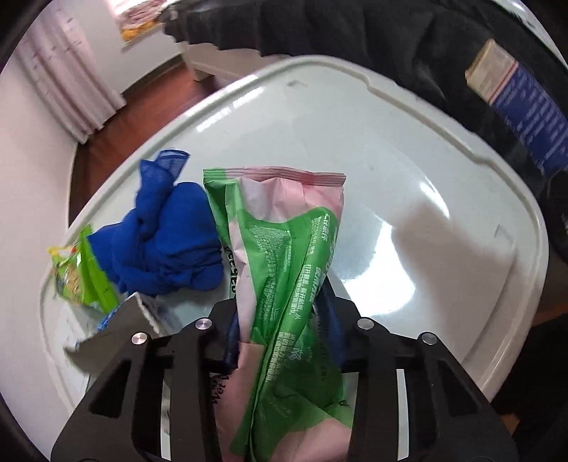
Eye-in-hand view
Please report the distance between the lens and the crumpled blue cloth at [167, 238]. A rough figure will do. -> The crumpled blue cloth at [167, 238] sits about 11 cm away.
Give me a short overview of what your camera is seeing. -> My black gripper fingers are at a shiny green and pink packet above a glossy white surface with a raised rim. A bunched-up blue cloth and a small green and yellow wrapper are to the left of the packet. Part of a wooden-looking floor and a curtain show in the background at the upper left.
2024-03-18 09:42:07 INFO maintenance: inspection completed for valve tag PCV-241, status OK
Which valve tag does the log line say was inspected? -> The log line says valve tag PCV-241 was inspected.
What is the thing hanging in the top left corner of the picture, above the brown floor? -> A light-coloured curtain
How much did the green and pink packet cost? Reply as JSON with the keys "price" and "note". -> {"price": null, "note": "The price can't be told from the photo."}
